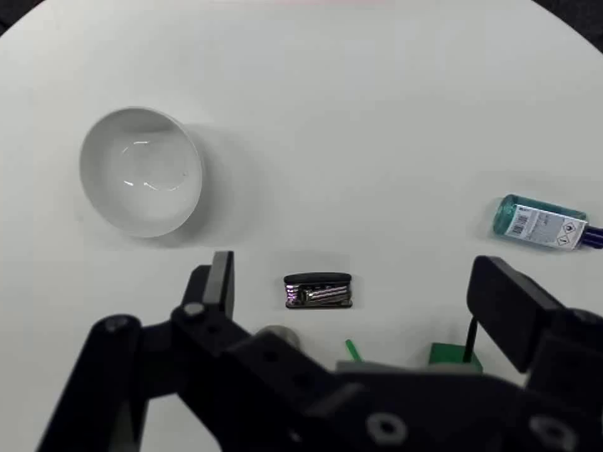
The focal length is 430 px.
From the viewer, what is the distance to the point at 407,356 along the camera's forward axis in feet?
2.013

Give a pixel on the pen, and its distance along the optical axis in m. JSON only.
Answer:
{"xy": [471, 338], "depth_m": 0.541}

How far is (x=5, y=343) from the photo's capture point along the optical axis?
65.9 centimetres

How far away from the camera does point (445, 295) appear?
0.585 metres

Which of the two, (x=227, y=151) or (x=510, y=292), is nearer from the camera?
(x=510, y=292)

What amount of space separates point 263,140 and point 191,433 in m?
0.479

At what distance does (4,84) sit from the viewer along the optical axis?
0.546m

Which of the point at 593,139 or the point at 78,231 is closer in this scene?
the point at 593,139

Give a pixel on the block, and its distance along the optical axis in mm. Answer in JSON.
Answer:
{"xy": [446, 353], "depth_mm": 580}

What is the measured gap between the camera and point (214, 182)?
22.21 inches

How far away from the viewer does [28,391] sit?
68.1 centimetres

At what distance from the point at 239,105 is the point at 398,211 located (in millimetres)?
241

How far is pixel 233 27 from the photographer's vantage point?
20.12 inches

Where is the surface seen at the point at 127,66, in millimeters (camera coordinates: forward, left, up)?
(531, 222, 205)

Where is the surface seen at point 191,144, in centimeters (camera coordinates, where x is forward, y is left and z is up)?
(50.2, 13.1, 9.7)

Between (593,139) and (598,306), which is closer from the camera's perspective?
(593,139)

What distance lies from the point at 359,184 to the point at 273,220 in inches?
4.73

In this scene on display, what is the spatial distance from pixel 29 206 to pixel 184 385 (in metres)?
0.607

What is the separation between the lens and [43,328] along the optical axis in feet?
2.119
